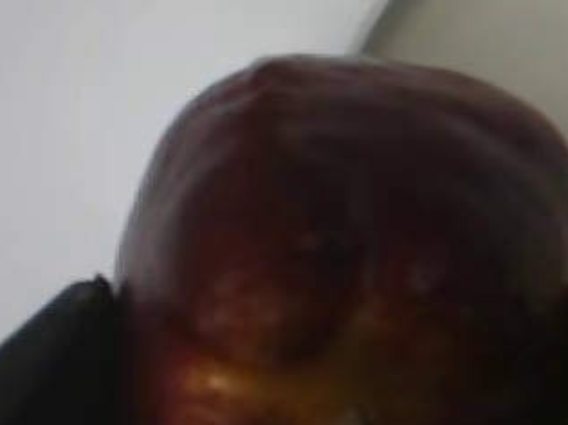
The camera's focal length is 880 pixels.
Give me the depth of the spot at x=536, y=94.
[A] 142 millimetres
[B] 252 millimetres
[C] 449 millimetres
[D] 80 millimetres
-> [B] 252 millimetres
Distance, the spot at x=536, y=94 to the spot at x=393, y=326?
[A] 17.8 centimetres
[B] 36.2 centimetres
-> [A] 17.8 centimetres
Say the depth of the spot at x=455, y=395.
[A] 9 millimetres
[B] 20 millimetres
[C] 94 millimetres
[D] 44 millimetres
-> [C] 94 millimetres
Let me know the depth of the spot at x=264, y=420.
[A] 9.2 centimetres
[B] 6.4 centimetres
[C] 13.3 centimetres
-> [A] 9.2 centimetres
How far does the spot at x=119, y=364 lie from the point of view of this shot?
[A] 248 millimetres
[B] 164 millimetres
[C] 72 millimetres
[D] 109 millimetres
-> [D] 109 millimetres
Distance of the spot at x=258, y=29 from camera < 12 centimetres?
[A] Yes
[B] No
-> [B] No
